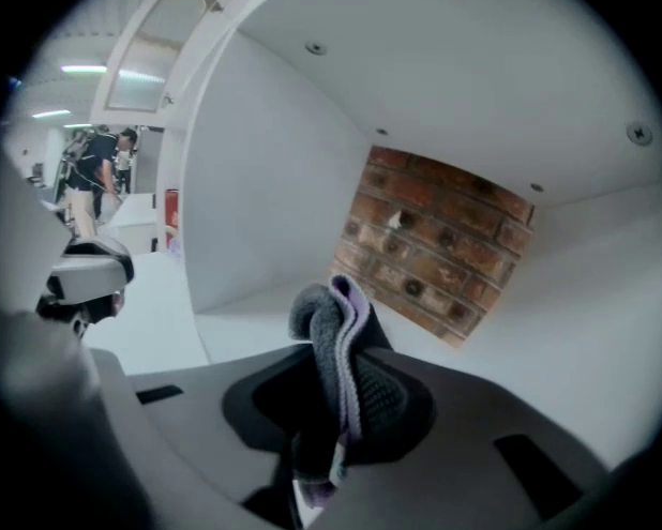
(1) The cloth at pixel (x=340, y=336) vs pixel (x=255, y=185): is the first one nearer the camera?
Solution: Yes
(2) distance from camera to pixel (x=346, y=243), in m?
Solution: 0.371 m
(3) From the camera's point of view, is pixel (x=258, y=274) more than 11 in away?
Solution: No
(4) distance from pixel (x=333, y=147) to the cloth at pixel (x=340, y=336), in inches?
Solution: 7.6 in
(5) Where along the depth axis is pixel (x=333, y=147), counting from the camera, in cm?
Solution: 16.2 cm
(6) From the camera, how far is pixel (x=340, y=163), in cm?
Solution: 18.5 cm
